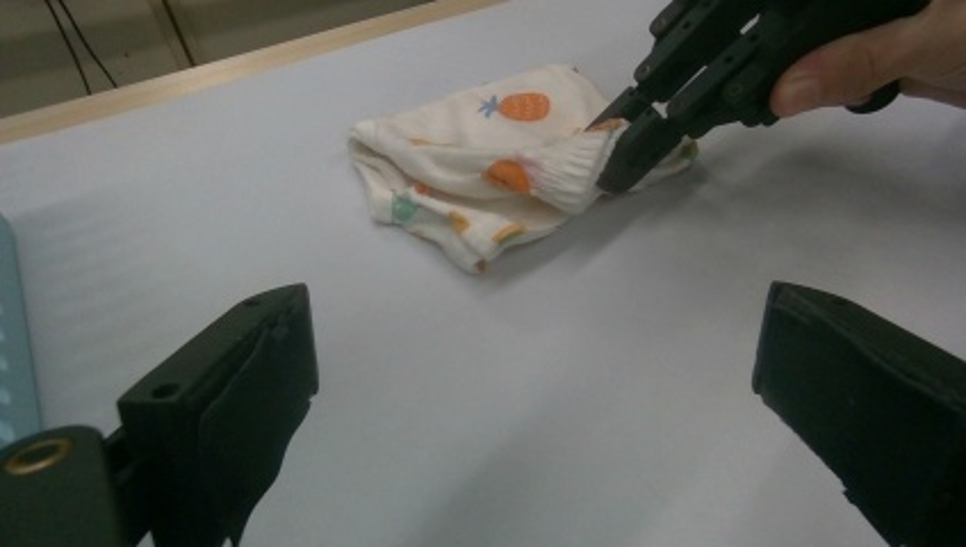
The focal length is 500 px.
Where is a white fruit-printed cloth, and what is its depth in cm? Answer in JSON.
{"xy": [481, 165], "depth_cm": 22.3}
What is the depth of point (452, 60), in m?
0.368
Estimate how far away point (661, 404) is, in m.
0.172
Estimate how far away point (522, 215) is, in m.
0.222
